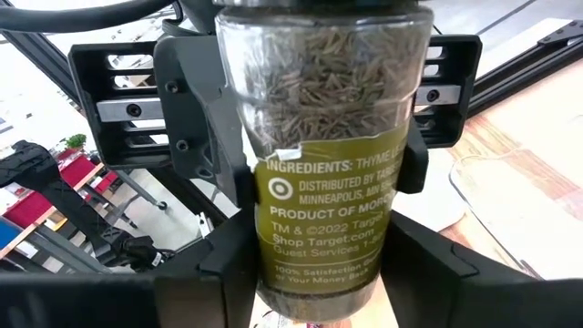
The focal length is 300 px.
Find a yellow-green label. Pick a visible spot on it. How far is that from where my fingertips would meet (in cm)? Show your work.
Where the fingertips would meet: pixel (320, 215), depth ≈ 10.9 cm
Yellow-green label: pixel (326, 190), depth ≈ 6.4 cm
Ahead = object depth - fingertip depth = 6.4 - 10.9 = -4.5 cm
Right of the fingertips ≈ -0.3 cm
Down from the fingertips ≈ -1.3 cm
Distance = sqrt(ahead^2 + right^2 + down^2) = sqrt((-4.5)^2 + (-0.3)^2 + (-1.3)^2) = 4.7 cm
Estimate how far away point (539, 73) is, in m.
0.477
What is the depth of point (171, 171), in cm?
56.7
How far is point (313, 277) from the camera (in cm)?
7.6
